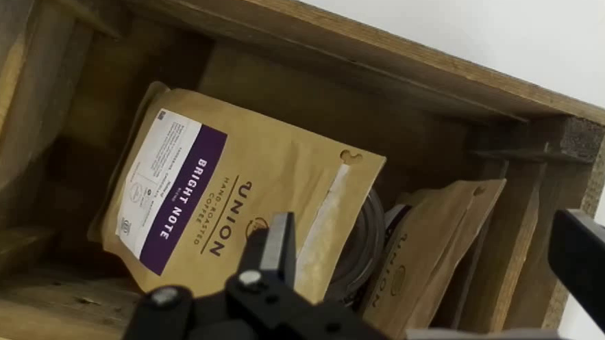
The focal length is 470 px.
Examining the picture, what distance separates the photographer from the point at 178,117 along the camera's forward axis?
315mm

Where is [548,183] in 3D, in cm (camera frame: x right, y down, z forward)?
(16.3, 0.9, 30.3)

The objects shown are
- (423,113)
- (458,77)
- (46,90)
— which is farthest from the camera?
(423,113)

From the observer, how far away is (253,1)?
0.805ft

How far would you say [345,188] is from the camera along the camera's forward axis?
0.768 feet

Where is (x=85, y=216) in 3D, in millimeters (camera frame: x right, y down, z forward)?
(-168, 36, 375)

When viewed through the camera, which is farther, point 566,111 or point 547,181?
point 547,181

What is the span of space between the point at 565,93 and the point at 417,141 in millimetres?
145

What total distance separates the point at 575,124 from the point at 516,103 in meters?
0.034

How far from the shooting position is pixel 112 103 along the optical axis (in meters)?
0.375

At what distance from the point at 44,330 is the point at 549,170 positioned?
317 mm

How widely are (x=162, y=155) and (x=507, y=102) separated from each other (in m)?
0.219

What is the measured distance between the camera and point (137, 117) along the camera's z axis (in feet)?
1.129

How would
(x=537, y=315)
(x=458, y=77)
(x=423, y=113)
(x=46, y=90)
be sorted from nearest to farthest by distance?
(x=458, y=77), (x=537, y=315), (x=46, y=90), (x=423, y=113)

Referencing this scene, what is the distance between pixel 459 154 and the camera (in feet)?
1.299

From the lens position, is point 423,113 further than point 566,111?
Yes

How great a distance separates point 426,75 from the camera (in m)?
0.275

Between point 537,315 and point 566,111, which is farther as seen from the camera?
point 537,315

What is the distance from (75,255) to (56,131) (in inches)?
3.79

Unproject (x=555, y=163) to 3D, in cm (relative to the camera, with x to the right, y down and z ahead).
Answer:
(16.5, -0.4, 29.7)

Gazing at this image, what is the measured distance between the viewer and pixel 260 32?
0.306 metres

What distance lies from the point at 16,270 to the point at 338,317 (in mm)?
298

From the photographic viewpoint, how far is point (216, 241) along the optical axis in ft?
0.891
